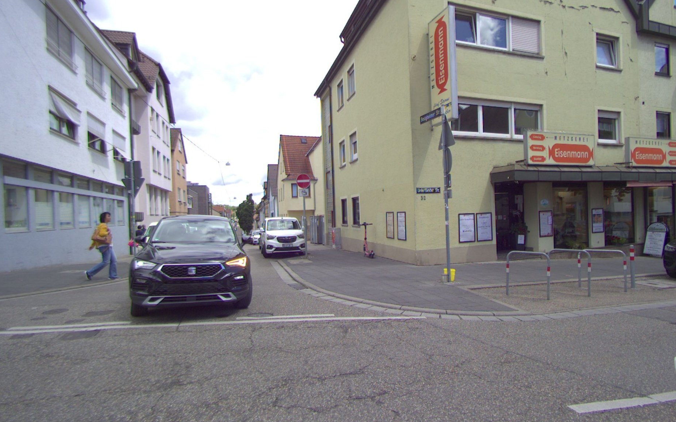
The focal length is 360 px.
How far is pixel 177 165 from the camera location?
40.9m

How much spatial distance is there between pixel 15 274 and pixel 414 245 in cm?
997

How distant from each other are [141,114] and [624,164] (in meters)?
27.7

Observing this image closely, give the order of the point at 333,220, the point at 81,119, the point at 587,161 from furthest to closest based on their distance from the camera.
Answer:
the point at 333,220 → the point at 81,119 → the point at 587,161

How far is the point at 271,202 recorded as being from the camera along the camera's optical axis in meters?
55.7

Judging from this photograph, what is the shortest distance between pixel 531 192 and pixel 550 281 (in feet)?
17.0

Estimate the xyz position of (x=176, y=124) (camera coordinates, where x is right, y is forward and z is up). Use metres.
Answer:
(-18.29, 41.24, 9.43)

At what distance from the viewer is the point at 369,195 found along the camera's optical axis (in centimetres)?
1427

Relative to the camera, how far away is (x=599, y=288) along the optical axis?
7869mm

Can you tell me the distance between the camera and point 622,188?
14.9 m

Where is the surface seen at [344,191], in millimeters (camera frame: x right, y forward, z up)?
(326, 17587, 902)

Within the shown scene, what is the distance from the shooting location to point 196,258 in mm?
5446

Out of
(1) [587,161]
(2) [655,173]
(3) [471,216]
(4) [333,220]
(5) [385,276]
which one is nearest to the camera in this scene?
(5) [385,276]

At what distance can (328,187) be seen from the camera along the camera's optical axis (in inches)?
833

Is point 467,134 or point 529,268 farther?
point 467,134

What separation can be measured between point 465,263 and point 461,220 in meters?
1.52

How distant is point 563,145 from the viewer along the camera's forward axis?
11.7 m

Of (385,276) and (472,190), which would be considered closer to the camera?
(385,276)

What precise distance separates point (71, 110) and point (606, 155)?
67.9 ft

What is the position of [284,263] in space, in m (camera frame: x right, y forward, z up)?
(-1.72, 11.60, -1.62)

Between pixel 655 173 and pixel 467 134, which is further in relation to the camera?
pixel 655 173

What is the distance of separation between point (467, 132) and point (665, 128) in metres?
10.6

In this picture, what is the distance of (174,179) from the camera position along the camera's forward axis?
3813cm
